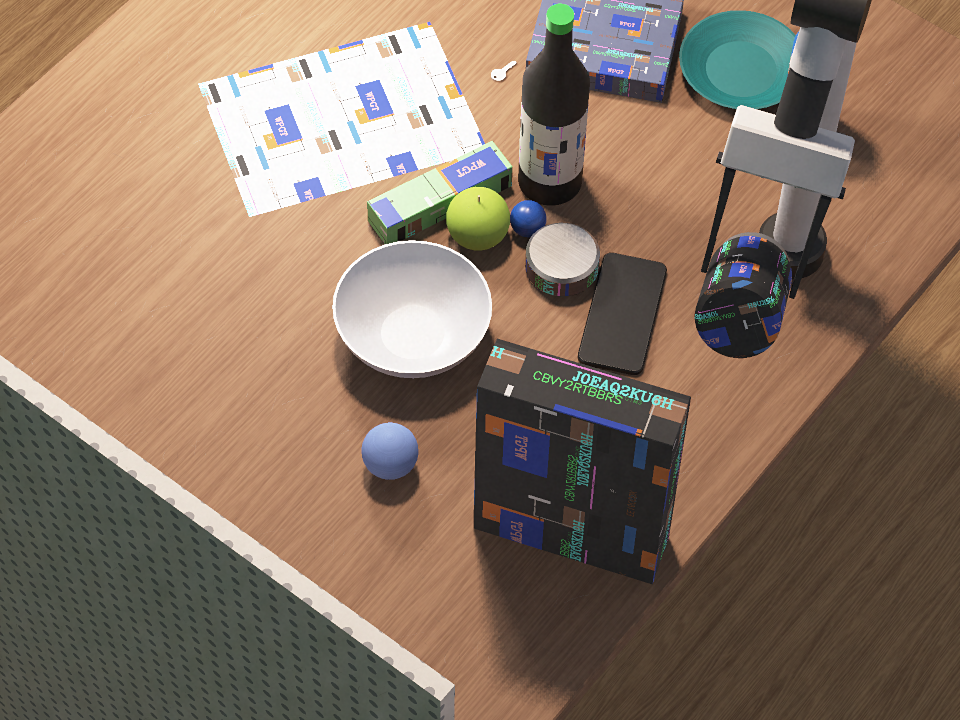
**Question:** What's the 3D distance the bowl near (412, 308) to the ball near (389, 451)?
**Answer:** 0.23 meters

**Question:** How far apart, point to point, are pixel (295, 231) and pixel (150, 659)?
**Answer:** 0.56 meters

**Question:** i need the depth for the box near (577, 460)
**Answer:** 2.64 meters

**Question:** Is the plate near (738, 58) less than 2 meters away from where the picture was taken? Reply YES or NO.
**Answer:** NO

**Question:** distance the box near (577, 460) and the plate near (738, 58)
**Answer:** 0.75 meters

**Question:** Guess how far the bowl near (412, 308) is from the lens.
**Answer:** 2.98 meters

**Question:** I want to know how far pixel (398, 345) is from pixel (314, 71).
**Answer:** 0.41 meters

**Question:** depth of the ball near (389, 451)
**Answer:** 2.81 meters

